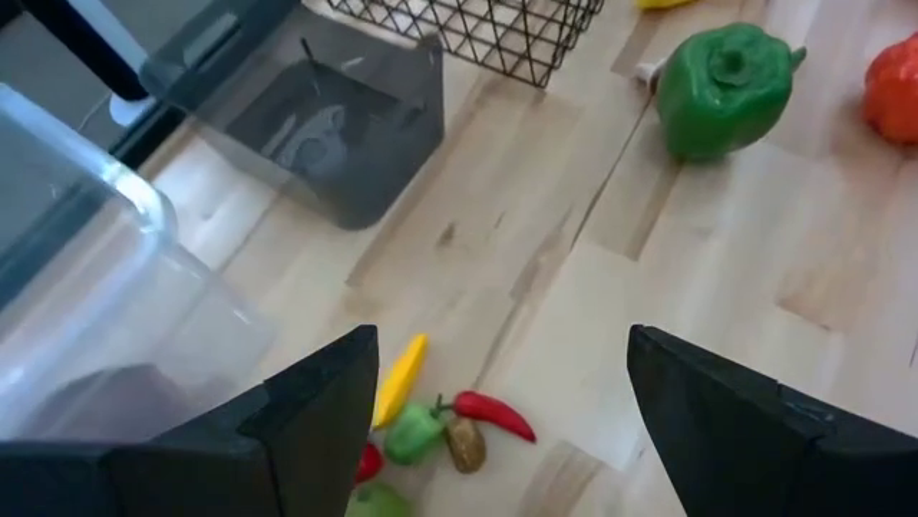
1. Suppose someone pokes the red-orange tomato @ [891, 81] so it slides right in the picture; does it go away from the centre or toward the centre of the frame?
Away from the centre.
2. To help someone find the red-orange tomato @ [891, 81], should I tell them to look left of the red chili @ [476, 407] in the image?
No.
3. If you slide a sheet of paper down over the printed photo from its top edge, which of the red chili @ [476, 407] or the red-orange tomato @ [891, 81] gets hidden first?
The red-orange tomato.
